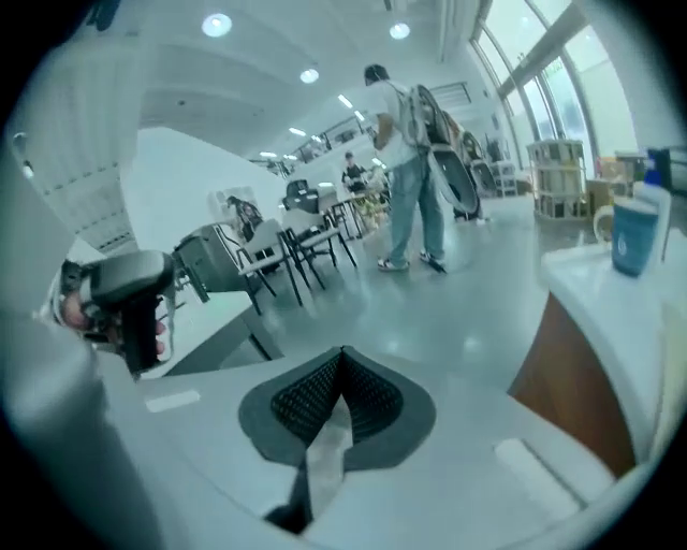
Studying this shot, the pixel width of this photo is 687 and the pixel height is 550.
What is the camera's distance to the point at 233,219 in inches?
110.11

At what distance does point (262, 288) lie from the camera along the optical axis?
2.183 metres

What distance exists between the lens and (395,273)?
1.336 meters

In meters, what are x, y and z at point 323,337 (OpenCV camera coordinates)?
(-0.125, 0.416, 0.905)

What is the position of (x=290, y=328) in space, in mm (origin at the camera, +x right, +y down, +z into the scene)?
(-391, 437, 1090)

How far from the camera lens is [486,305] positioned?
672mm

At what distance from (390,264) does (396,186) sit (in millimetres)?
649

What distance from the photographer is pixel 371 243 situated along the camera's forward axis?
2462mm

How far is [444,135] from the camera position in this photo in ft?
2.692

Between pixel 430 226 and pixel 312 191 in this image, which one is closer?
pixel 430 226

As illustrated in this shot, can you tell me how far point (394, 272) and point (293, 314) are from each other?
3.012ft

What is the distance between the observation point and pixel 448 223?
2.115 metres

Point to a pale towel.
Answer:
(321,458)

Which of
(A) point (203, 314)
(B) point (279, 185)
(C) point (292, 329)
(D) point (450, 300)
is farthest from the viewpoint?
(B) point (279, 185)

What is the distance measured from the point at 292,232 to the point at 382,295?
0.935 m

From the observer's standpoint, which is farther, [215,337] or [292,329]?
[292,329]

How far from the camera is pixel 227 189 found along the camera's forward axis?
8.904 feet

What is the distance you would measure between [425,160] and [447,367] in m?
1.202
